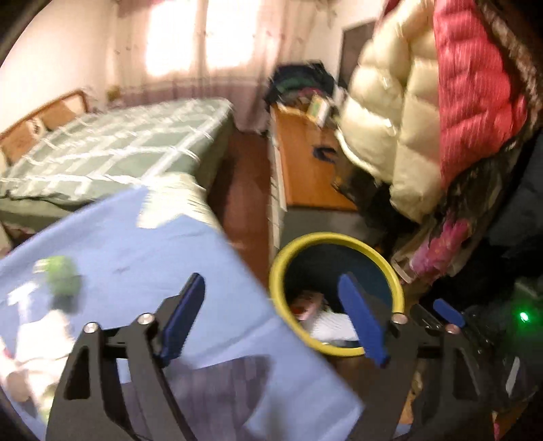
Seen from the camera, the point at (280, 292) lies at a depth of 29.2 cm.
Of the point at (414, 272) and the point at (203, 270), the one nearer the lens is the point at (203, 270).
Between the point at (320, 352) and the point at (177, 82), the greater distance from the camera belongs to the point at (177, 82).
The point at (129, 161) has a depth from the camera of 78.9 cm.
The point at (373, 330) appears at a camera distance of 7.0 cm.
